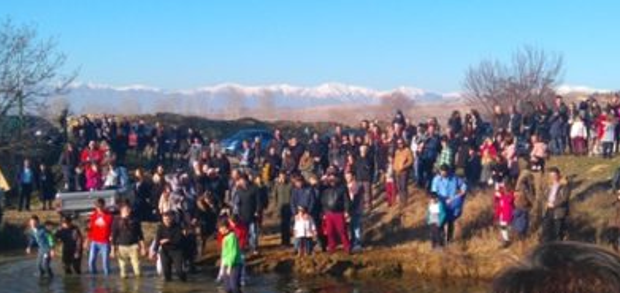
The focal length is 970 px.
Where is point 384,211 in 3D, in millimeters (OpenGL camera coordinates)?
(1988, -1734, -25760)

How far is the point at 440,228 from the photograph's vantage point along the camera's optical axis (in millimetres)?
21594

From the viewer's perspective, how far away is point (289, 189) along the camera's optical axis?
22.9 meters

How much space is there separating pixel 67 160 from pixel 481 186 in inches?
482

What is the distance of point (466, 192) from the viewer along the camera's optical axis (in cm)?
2435

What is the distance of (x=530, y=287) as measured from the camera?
2215mm

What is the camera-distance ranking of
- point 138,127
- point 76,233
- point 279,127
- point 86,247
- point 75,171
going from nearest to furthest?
point 76,233
point 86,247
point 75,171
point 138,127
point 279,127

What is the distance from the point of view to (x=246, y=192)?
70.2ft

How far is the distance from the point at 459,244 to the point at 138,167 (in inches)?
655

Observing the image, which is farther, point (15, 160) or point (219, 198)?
point (15, 160)

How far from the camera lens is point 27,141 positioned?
1399 inches

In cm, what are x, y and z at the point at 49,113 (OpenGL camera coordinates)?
(-1041, 132, -3913)

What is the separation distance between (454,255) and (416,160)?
600 centimetres

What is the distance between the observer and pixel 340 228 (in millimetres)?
21196

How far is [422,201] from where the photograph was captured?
83.8 feet

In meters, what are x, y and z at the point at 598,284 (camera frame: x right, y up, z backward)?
(0.66, -0.31, -2.18)

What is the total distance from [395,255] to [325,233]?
162 cm

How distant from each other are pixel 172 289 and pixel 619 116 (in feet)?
56.1

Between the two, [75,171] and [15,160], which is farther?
[15,160]

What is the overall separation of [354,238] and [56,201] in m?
9.49

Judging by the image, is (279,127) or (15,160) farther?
(279,127)

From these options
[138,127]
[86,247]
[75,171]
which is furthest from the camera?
[138,127]

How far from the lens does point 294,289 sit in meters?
18.2
